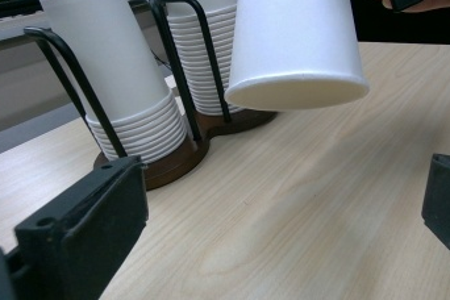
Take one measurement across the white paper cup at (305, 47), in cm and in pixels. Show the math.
Real size ≈ 6.1 cm
Edges: (233, 47), (357, 47)
Size in pixels = 357 - 233 = 124 px
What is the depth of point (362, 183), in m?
0.201
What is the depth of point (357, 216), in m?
0.178
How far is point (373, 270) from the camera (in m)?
0.147
